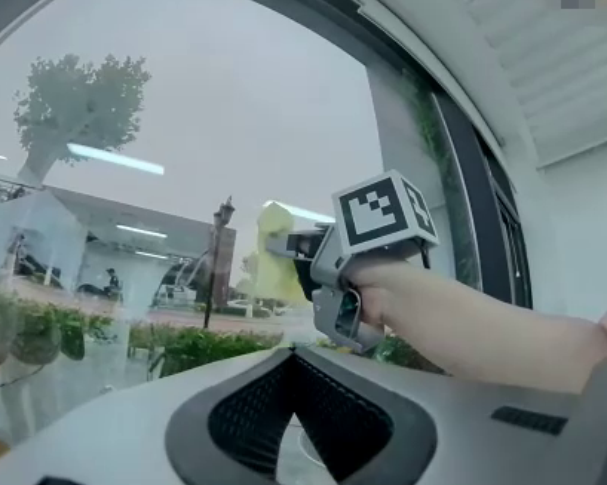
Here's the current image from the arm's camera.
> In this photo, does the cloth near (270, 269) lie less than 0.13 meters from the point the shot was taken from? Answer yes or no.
No.
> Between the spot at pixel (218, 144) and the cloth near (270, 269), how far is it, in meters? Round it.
0.43 meters.
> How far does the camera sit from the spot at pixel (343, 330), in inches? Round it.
8 inches.
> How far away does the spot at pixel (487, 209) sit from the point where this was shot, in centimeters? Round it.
84 centimeters.
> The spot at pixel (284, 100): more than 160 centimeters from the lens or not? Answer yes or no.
No.
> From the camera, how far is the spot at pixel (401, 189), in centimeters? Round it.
18 centimeters.
